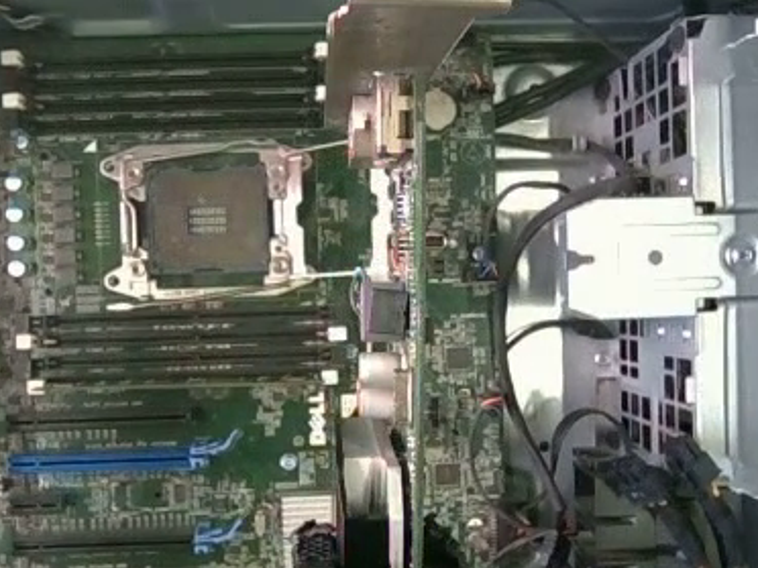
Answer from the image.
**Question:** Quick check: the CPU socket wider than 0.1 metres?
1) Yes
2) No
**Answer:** 2

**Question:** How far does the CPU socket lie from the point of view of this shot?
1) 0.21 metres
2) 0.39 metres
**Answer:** 2

